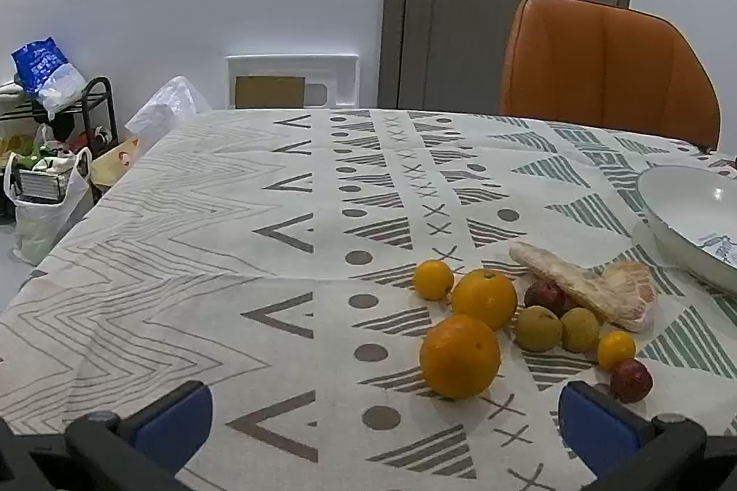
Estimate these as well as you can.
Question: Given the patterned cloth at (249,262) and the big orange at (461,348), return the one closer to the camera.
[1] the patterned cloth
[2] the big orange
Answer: [2] the big orange

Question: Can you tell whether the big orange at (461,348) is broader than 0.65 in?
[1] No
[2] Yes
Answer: [2] Yes

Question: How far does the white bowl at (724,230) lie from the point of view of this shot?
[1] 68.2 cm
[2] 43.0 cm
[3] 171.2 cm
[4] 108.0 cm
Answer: [2] 43.0 cm

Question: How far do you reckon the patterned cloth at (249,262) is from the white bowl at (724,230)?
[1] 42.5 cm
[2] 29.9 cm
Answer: [1] 42.5 cm

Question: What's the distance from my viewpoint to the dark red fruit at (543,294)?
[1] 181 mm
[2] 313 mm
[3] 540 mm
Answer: [2] 313 mm

